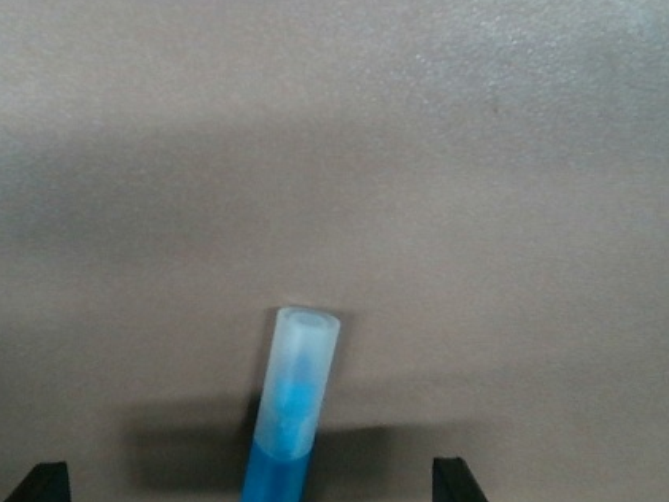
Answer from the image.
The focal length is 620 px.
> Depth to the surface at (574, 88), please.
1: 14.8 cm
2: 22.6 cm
1
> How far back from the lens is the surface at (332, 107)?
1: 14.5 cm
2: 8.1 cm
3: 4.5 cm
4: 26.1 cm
1
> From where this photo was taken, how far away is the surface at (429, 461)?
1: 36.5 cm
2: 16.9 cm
2
